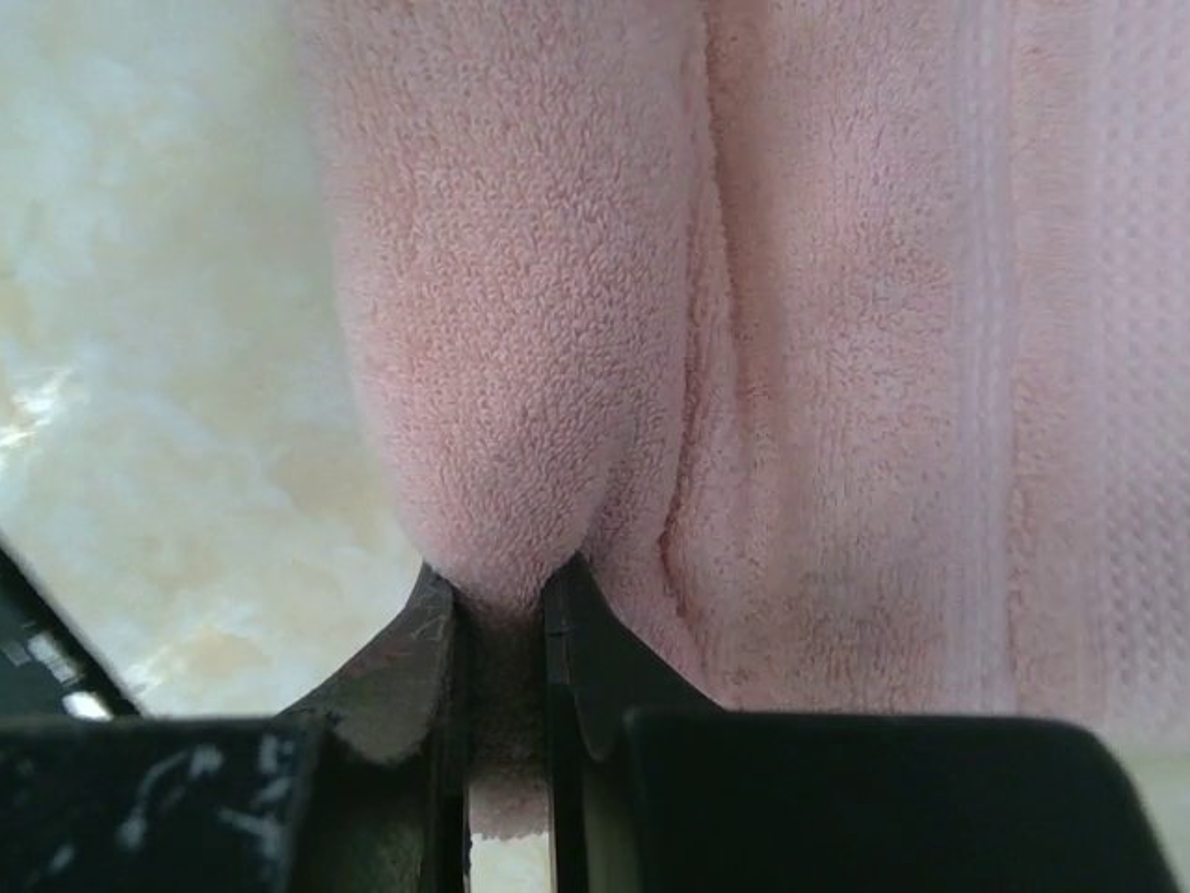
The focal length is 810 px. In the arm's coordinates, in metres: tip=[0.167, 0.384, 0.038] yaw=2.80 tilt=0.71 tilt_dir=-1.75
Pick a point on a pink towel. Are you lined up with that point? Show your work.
Pink towel: at (837, 279)
Going straight down, the gripper lands at: (543, 526)
Offset right in the picture ~ 0.053 m
Offset up in the picture ~ 0.052 m
Picture right, in the arm's axes = (cos(yaw), sin(yaw)) = (cos(2.80), sin(2.80)) = (-0.942, 0.335)
Picture up, in the arm's axes = (-sin(yaw), cos(yaw)) = (-0.335, -0.942)
Move = offset right * picture right + offset up * picture up = 0.053 * (-0.942, 0.335) + 0.052 * (-0.335, -0.942) = (-0.067, -0.031) m
New position = tip + move = (0.167, 0.384) + (-0.067, -0.031) = (0.100, 0.353) m
Length of the move = sqrt((-0.067)**2 + (-0.031)**2) = 0.074 m
Lined up (within 0.02 m)? 0.074 >= 0.02, so no
